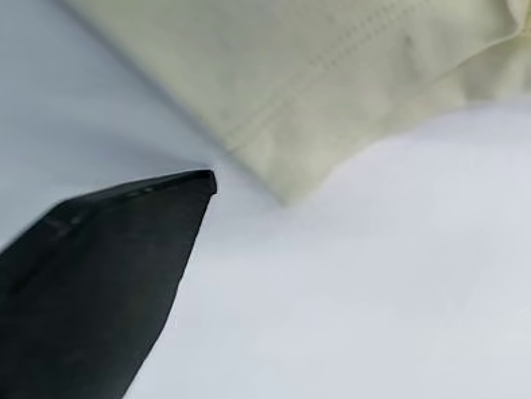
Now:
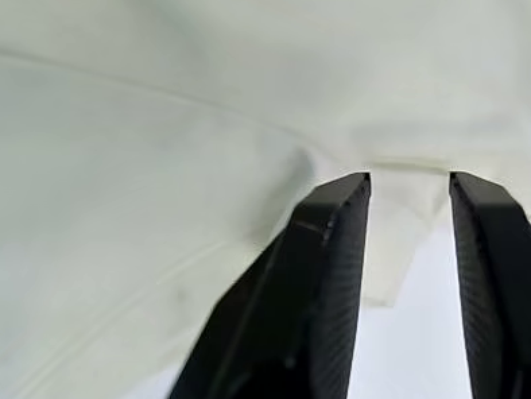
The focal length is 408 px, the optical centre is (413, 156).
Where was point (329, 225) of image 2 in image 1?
on the gripper
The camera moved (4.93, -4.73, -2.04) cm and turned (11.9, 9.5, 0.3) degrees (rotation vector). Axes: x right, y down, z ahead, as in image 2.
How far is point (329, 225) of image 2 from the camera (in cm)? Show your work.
Match in image 1: it moves with the camera, so can't triangulate
Depth ≈ 7.1 cm
